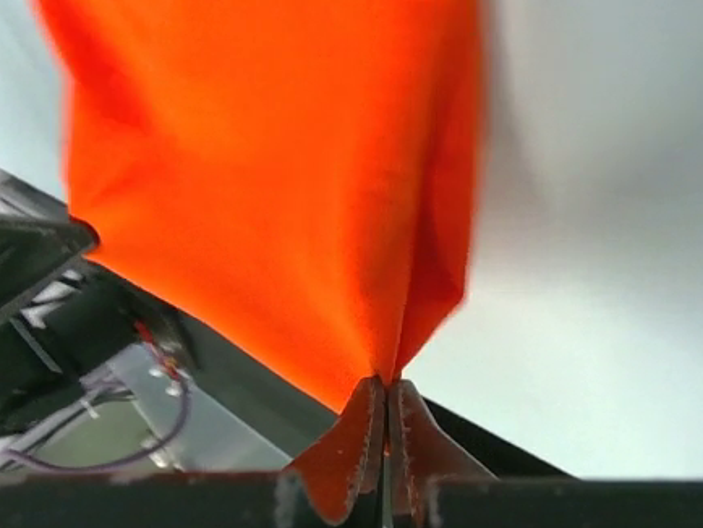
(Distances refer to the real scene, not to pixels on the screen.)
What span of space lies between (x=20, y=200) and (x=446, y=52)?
63.2 cm

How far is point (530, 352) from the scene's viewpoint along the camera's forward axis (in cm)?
23.1

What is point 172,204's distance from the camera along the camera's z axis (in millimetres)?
291

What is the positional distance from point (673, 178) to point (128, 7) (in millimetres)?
206

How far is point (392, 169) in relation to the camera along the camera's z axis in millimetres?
177

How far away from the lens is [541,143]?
0.16 m

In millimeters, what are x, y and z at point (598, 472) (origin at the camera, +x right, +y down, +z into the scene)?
(102, 86, 251)

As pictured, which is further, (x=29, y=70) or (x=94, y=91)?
(x=29, y=70)

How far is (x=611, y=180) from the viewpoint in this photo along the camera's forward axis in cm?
15.4

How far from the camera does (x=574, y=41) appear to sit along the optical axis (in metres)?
0.14

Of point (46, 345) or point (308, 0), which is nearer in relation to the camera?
point (308, 0)

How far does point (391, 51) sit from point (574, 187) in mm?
59

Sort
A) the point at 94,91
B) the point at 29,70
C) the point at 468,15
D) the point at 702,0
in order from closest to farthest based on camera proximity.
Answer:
the point at 702,0 < the point at 468,15 < the point at 94,91 < the point at 29,70

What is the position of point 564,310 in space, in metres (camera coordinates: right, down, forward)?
(0.069, 0.015, 0.200)

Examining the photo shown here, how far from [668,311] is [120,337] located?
44.1 cm

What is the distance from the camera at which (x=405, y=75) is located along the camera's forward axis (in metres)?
0.16

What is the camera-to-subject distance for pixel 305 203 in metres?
0.22

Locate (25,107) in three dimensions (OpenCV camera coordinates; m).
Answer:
(-0.265, -0.127, 0.536)

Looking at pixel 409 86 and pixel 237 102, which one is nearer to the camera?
pixel 409 86

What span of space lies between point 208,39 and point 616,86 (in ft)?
0.46

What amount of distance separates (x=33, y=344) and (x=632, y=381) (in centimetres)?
42.5

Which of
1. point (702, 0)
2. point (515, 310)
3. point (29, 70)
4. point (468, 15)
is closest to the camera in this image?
point (702, 0)

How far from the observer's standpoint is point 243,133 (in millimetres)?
235
